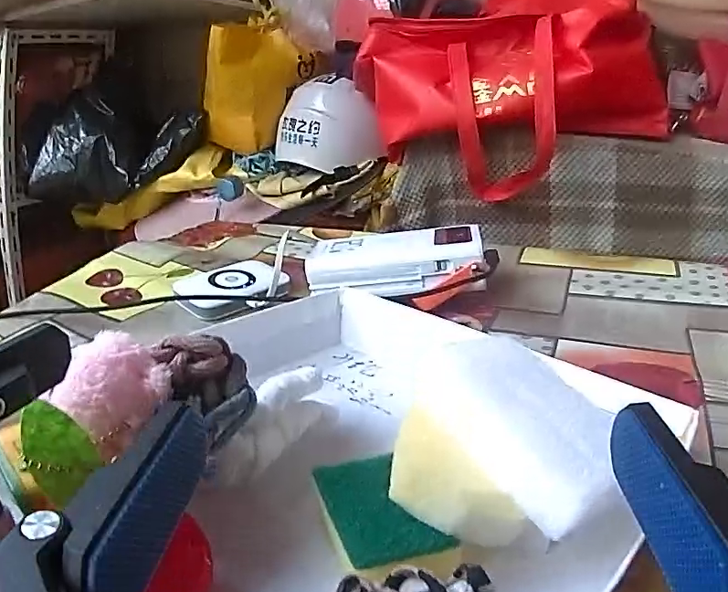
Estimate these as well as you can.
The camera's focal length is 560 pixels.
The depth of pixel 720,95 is 629 millimetres.
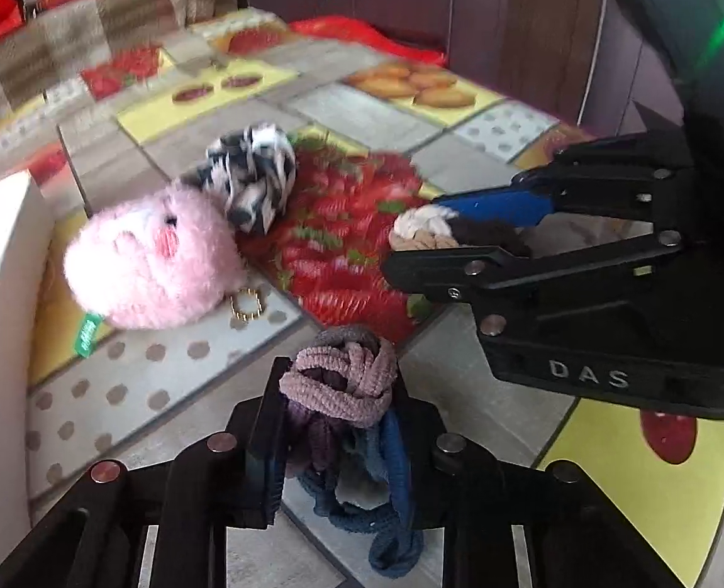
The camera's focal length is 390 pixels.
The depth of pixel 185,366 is 137 millimetres.
